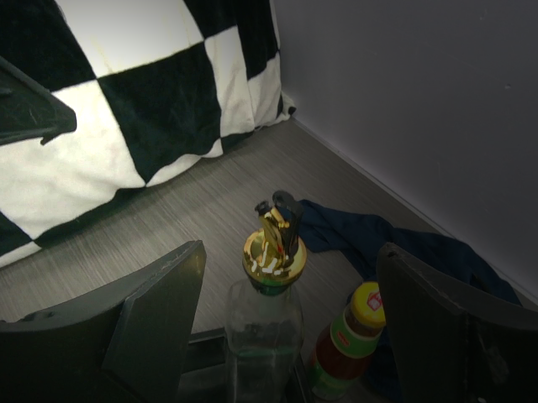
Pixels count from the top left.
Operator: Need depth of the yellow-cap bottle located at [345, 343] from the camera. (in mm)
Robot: 298 millimeters.
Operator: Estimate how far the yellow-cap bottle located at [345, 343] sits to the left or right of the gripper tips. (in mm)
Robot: Right 45 millimeters.
